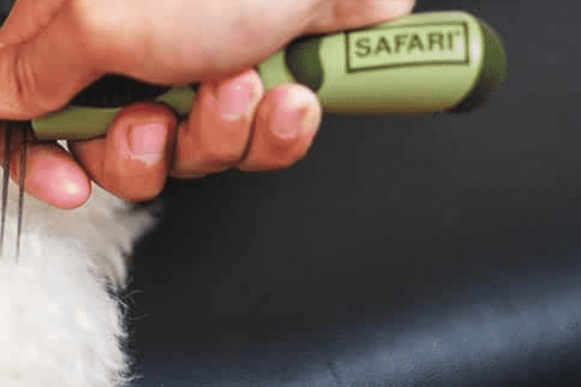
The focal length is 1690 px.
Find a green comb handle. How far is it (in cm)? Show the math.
Position in the image: (356, 73)
Edge pixels: (31, 123), (504, 52)
Size in pixels = √((504 - 31)² + (123 - 52)²) = 478 px
Real size ≈ 12.3 cm
Depth = focal length · real size / size in pixels = 1690 · 12.3 / 478 = 43.5 cm
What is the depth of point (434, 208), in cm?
54.9
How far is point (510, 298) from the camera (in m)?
0.53
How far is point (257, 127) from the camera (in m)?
0.45
